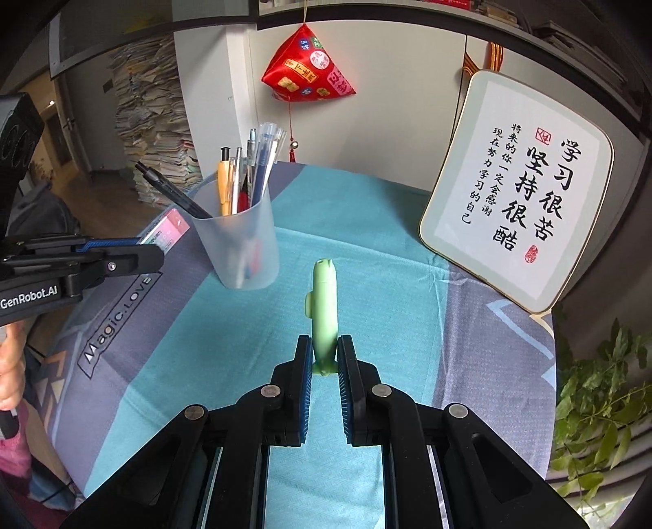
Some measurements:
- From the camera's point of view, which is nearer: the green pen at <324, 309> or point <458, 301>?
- the green pen at <324, 309>
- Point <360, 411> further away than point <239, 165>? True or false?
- false
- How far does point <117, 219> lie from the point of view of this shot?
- about 50.3 inches
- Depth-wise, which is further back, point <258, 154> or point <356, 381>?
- point <258, 154>
